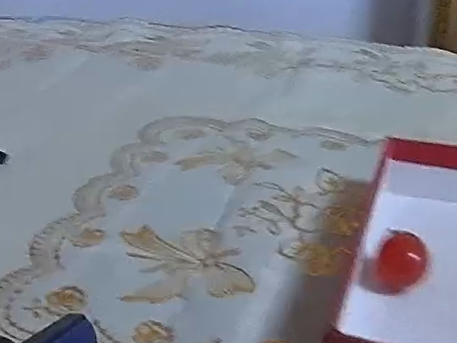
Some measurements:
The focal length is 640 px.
width of the cherry tomato at (403, 258) (cm):
2.3
